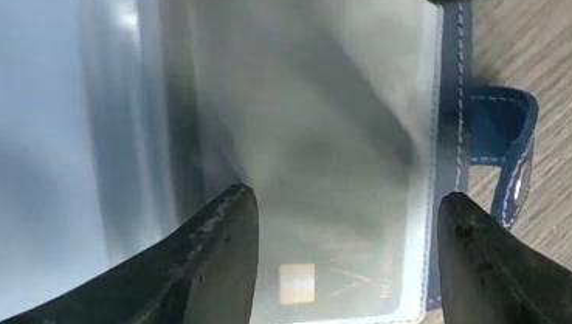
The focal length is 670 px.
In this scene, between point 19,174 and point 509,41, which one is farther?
point 509,41

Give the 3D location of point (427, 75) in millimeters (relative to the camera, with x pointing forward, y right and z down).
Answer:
(152, 33, -20)

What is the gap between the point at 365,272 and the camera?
0.550ft

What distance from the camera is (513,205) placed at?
6.92 inches

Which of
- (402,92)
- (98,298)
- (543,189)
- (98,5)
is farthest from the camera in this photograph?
(543,189)

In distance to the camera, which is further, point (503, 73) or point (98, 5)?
point (503, 73)

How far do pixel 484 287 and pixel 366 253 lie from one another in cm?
7.7

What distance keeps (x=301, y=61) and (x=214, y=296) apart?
0.059 metres

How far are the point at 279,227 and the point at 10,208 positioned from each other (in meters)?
0.057

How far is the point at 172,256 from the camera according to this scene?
0.337 feet

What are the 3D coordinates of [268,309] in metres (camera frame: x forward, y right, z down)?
(0.166, -0.004, 0.035)

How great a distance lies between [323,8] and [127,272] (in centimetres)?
7.1

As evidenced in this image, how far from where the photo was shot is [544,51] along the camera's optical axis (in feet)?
0.546

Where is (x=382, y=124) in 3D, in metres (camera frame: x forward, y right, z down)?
(0.153, 0.022, -0.009)

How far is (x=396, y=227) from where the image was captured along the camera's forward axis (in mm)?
165

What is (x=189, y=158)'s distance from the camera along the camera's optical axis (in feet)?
0.479

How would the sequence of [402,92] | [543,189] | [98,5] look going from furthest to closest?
[543,189]
[402,92]
[98,5]

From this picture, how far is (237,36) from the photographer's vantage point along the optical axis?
5.46 inches

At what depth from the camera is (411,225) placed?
0.165m

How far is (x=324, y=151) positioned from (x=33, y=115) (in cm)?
6.1

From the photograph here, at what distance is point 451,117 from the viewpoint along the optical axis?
159 mm

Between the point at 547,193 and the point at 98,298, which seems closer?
the point at 98,298
